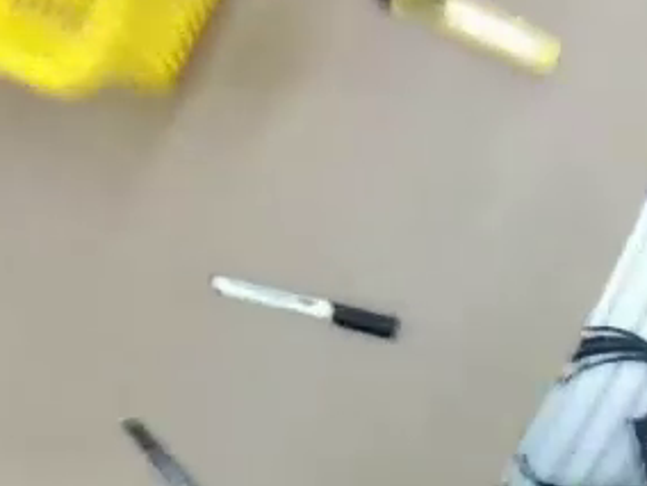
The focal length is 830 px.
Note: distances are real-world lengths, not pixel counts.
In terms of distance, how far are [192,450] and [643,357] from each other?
1.272 ft

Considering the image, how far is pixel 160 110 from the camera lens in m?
0.61

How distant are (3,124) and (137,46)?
18.0cm

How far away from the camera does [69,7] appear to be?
2.049ft

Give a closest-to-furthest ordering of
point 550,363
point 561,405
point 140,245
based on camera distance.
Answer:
point 550,363, point 140,245, point 561,405

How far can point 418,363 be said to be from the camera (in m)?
0.58

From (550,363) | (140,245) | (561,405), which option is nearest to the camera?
(550,363)

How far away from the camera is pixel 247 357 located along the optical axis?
595mm

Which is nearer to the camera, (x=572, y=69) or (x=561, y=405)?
(x=572, y=69)

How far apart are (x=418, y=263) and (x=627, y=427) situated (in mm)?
277

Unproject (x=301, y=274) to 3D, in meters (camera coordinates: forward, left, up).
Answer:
(0.593, 0.015, -0.023)

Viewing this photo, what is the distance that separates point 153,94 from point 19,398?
0.26m

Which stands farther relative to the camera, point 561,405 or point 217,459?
point 561,405

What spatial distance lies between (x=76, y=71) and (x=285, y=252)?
0.22 metres

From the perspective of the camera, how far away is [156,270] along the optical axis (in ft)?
1.99

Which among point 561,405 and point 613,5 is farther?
point 561,405

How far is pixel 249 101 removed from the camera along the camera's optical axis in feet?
1.98

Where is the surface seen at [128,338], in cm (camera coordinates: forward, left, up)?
(60.8, 14.7, -7.2)

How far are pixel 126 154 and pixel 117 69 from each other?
11.6cm

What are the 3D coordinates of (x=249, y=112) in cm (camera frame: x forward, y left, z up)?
(60.4, 5.4, 9.6)

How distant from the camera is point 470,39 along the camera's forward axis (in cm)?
58.7

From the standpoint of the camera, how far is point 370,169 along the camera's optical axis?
0.59 m

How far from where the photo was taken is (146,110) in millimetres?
615
